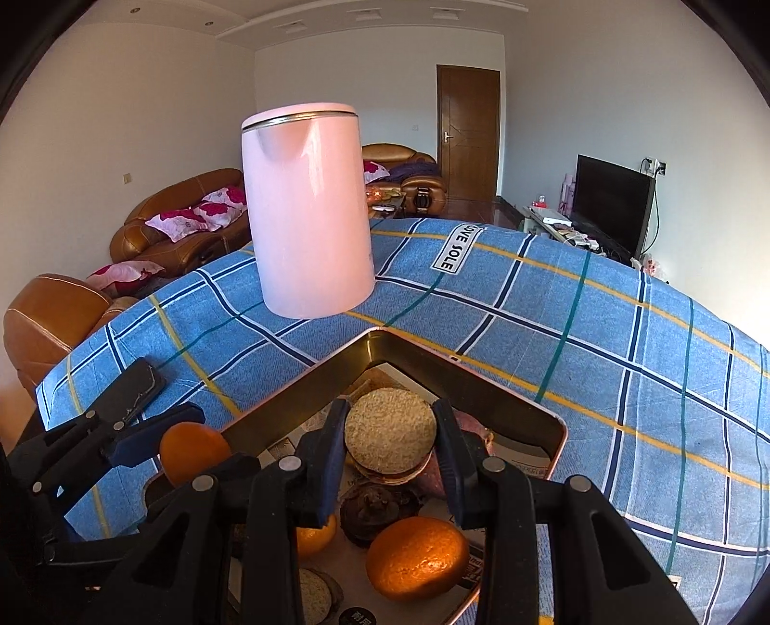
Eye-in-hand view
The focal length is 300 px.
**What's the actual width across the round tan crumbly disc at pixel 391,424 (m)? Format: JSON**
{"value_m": 0.033}

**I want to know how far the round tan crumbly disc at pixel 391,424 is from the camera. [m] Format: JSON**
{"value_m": 0.103}

